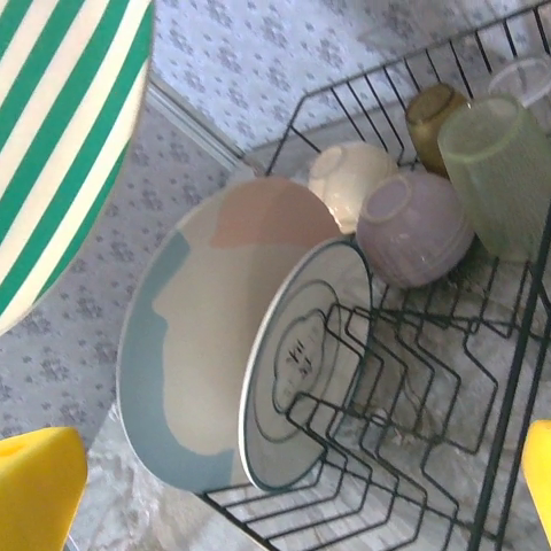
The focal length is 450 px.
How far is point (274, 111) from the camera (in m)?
0.795
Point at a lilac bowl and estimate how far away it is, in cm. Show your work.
Position in the image: (414, 230)
Opposite edges: (386, 178), (436, 278)
Span in pixels = √((436 - 386)² + (278 - 178)²) = 112 px
True span ≈ 10.1 cm
Depth = focal length · true span / span in pixels = 450 · 10.1 / 112 = 40.6 cm
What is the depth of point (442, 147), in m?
0.318
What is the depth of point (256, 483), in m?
0.300
